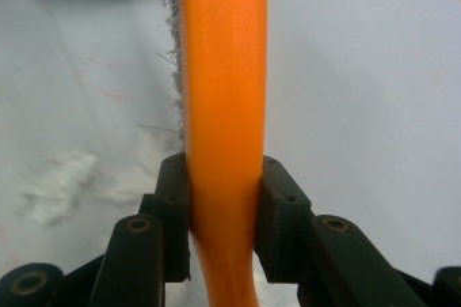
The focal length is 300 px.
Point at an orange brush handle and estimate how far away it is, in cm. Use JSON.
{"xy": [223, 22], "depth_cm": 7.5}
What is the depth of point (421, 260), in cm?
18.8
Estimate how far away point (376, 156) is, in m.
0.206
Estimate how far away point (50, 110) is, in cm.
22.8
